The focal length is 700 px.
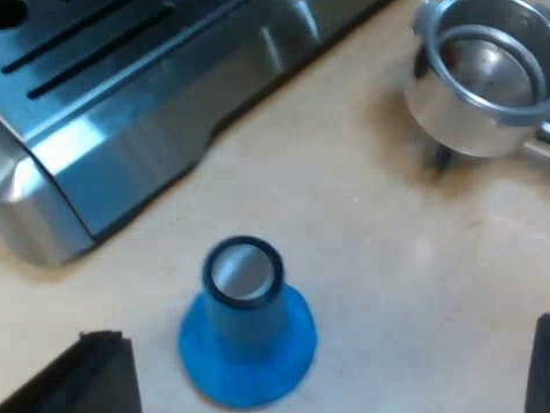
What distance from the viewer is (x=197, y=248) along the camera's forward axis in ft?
0.942

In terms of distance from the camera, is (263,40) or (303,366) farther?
(263,40)

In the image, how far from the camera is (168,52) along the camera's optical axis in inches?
10.53

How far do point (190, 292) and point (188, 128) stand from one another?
64 mm

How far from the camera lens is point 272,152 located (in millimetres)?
312

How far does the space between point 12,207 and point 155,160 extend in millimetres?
55

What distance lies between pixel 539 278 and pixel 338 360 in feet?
0.298

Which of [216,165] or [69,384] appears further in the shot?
[216,165]

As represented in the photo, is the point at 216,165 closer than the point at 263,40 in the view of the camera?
No

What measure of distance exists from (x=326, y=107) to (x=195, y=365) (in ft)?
0.450

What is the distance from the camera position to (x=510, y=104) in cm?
27.1

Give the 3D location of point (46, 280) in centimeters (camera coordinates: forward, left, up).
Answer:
(27.9, 8.9, -2.9)

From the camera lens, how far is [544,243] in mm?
290

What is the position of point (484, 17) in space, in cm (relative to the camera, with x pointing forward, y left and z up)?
(27.9, -8.4, 7.6)

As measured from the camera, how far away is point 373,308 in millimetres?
275

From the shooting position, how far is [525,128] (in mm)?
251

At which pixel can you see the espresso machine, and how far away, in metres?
[110, 75], 0.259 metres

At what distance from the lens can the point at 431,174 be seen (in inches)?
12.10

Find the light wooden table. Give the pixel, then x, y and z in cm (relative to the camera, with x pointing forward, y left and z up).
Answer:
(421, 271), at (28.3, -6.0, -2.7)
